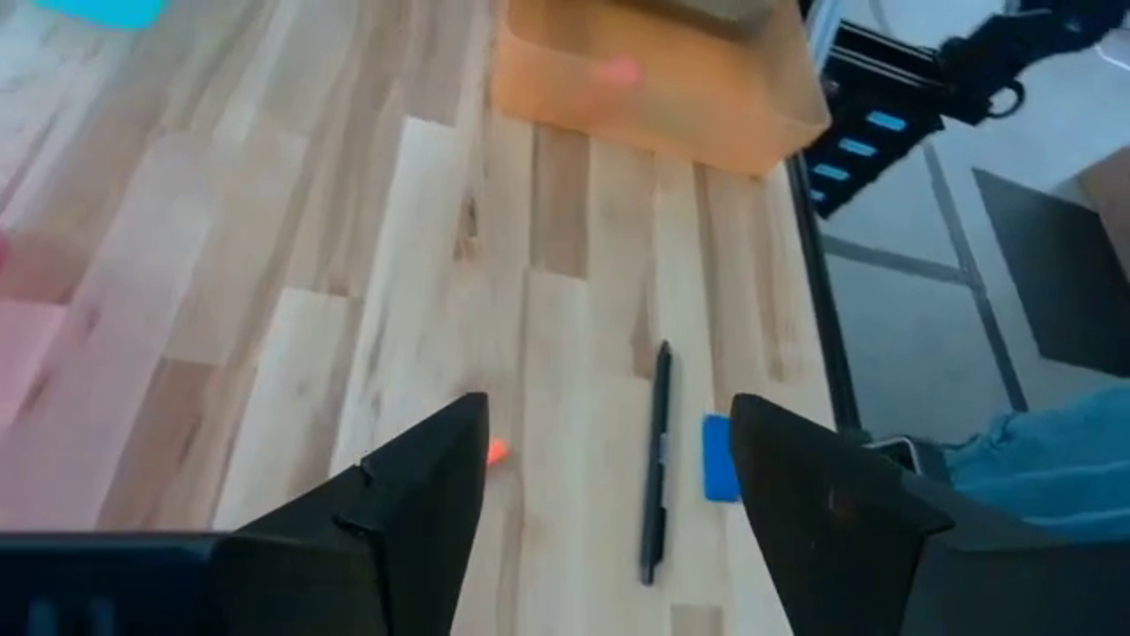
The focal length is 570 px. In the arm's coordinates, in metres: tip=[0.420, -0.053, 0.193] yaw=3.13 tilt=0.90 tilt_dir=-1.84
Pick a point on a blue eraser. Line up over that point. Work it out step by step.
Blue eraser: pixel (719, 474)
Going straight down, the gripper lands at: (461, 556)
Offset right in the picture ≈ 0.151 m
Offset up in the picture ≈ 0.053 m
Picture right, in the arm's axes = (cos(yaw), sin(yaw)) = (cos(3.13), sin(3.13)) = (-1.000, 0.012)
Picture up, in the arm's axes = (-sin(yaw), cos(yaw)) = (-0.012, -1.000)
Move = offset right × picture right + offset up × picture up = 0.151 × (-1.000, 0.012) + 0.053 × (-0.012, -1.000) = (-0.152, -0.051) m
Goal = tip + move = (0.420, -0.053) + (-0.152, -0.051) = (0.268, -0.104) m
Length of the move = √((-0.152)² + (-0.051)²) = 0.160 m
Lined up to begin with (within 0.02 m)? 0.160 ≥ 0.02, so no
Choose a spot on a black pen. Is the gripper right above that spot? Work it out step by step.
Black pen: pixel (654, 539)
Going straight down, the gripper lands at: (461, 556)
Offset right in the picture ≈ 0.104 m
Offset up in the picture ≈ 0.012 m
Picture right, in the arm's axes = (cos(yaw), sin(yaw)) = (cos(3.13), sin(3.13)) = (-1.000, 0.012)
Picture up, in the arm's axes = (-sin(yaw), cos(yaw)) = (-0.012, -1.000)
Move = offset right × picture right + offset up × picture up = 0.104 × (-1.000, 0.012) + 0.012 × (-0.012, -1.000) = (-0.104, -0.011) m
Goal = tip + move = (0.420, -0.053) + (-0.104, -0.011) = (0.316, -0.064) m
Length of the move = √((-0.104)² + (-0.011)²) = 0.105 m
Lined up (within 0.02 m)? 0.105 ≥ 0.02, so no
